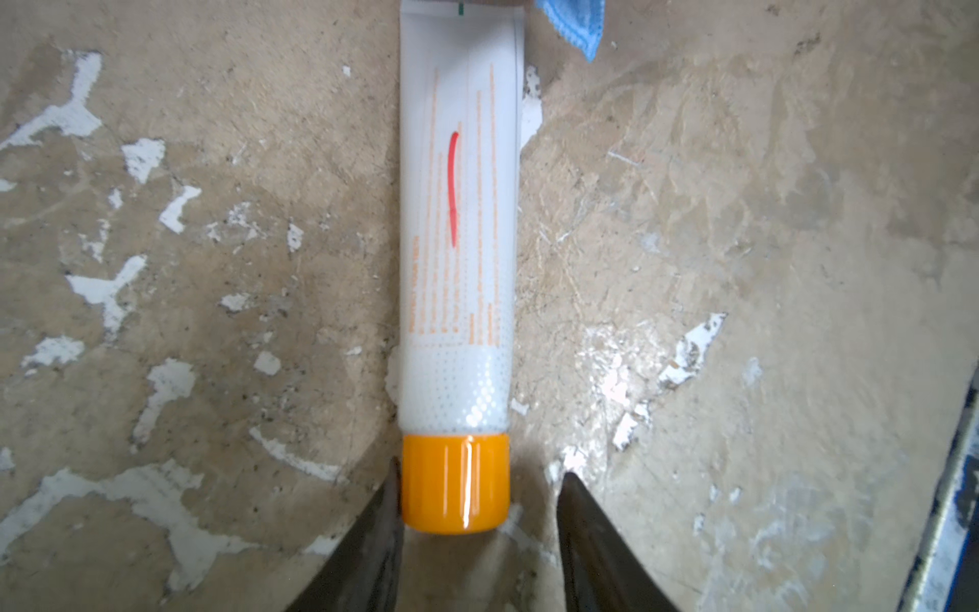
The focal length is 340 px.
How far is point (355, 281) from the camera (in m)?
0.12
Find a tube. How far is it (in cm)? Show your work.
Pixel: (460, 41)
Edges: (400, 266), (515, 267)
Size in pixels = √((515 - 400)² + (267 - 266)²) = 115 px
Real size ≈ 3.4 cm
Depth = focal length × real size / size in pixels = 340 × 3.4 / 115 = 10.1 cm
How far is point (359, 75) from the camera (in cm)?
13.2
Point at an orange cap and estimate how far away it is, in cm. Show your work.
Pixel: (457, 468)
Edges: (402, 485), (508, 483)
Size in pixels = √((508 - 402)² + (485 - 483)²) = 106 px
Real size ≈ 2.8 cm
Depth = focal length × real size / size in pixels = 340 × 2.8 / 106 = 9.0 cm
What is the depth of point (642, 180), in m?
0.13
